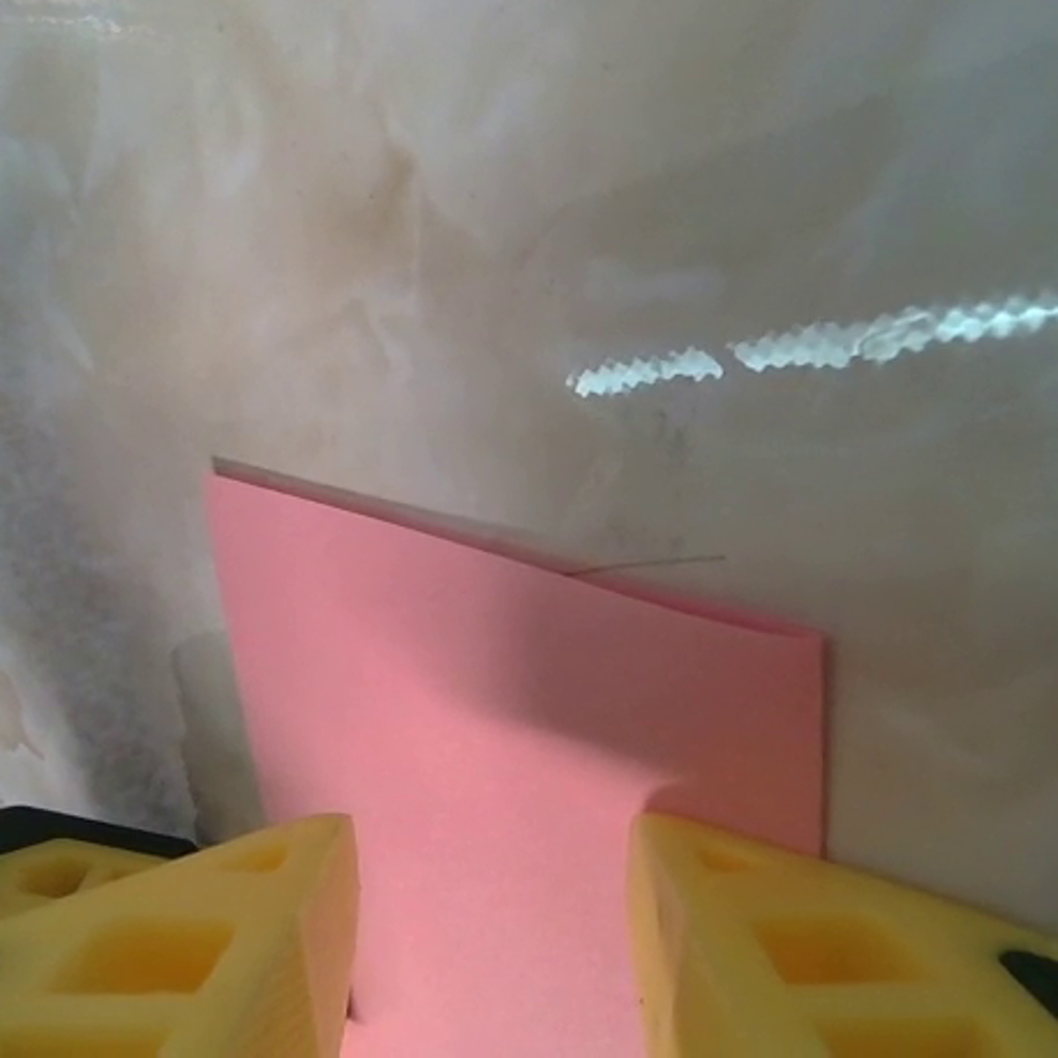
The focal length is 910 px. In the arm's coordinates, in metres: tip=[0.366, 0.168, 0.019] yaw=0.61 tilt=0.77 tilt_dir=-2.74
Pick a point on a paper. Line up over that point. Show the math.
Paper: pixel (490, 689)
Where the gripper would land: (552, 817)
Gap right in the picture ≈ -0.009 m
Gap up in the picture ≈ 0.012 m
Picture right, in the arm's axes = (cos(yaw), sin(yaw)) = (cos(0.61), sin(0.61)) = (0.820, 0.573)
Picture up, in the arm's axes = (-sin(yaw), cos(yaw)) = (-0.573, 0.820)
Move = gap right × picture right + gap up × picture up = -0.009 × (0.820, 0.573) + 0.012 × (-0.573, 0.820) = (-0.014, 0.005) m
New position = tip + move = (0.366, 0.168) + (-0.014, 0.005) = (0.352, 0.173) m
Length of the move = √((-0.014)² + 0.005²) = 0.015 m
Already lined up (within 0.02 m)? 0.015 < 0.02, so yes
